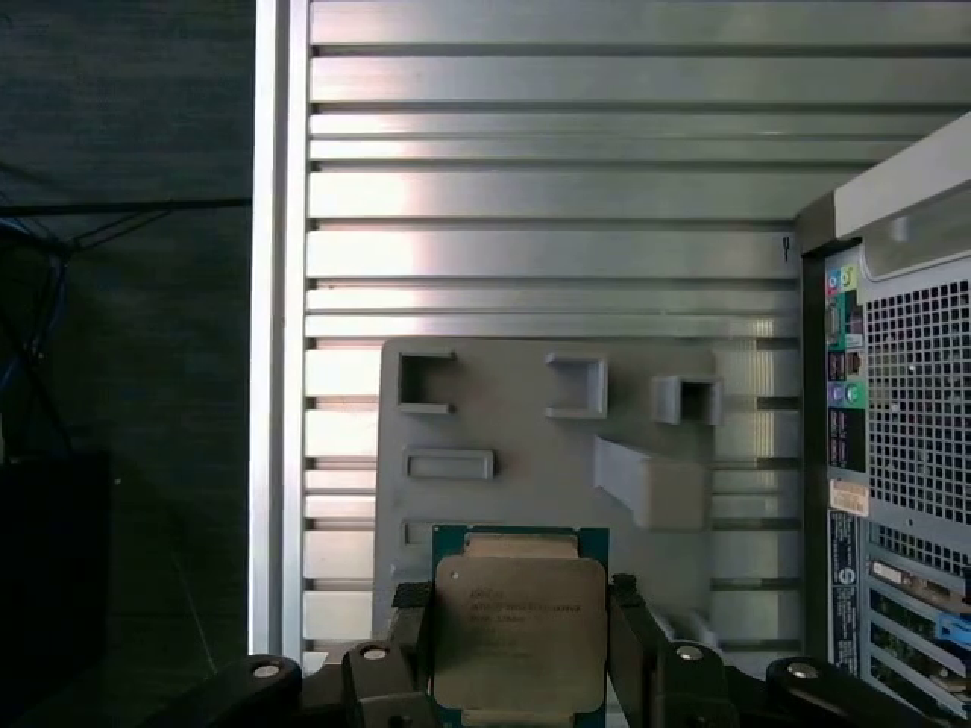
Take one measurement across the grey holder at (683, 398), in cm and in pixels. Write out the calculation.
Real size: about 4.1 cm
Edge pixels: (653, 400), (721, 400)
Size in the image = 721 - 653 = 68 px
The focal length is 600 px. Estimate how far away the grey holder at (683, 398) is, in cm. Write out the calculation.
Distance = focal length * real size / size in the image = 600 * 4.1 / 68 = 36.2 cm
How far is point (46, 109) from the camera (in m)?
1.299
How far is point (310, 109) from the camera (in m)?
0.409
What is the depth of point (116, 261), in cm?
127.4
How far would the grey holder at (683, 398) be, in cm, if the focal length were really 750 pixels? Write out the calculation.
Distance = focal length * real size / size in the image = 750 * 4.1 / 68 = 45.2 cm
